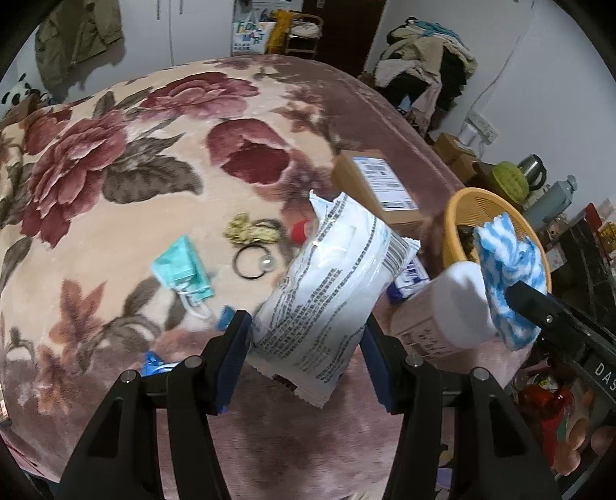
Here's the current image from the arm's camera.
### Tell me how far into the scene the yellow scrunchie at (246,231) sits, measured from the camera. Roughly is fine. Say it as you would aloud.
thirty-three centimetres

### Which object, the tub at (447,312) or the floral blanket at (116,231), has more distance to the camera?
the floral blanket

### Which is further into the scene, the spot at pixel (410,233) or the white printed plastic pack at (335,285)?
the spot at pixel (410,233)

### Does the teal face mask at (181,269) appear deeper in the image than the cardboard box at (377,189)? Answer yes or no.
no

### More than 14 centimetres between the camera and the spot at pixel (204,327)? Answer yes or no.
yes

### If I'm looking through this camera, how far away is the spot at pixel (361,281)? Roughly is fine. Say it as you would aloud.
ten centimetres

